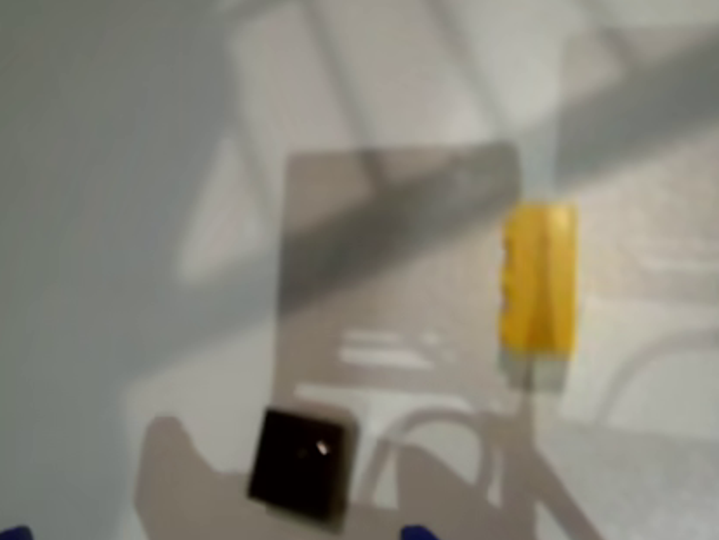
Say whether pixel [13, 381] is located less than 0.077 metres from the camera that shot this.
=> No
The yellow lego brick at [537, 280] closer than pixel [353, 204]?
=> Yes
Check: pixel [316, 181] nearer than 0.06 metres to camera?
=> No
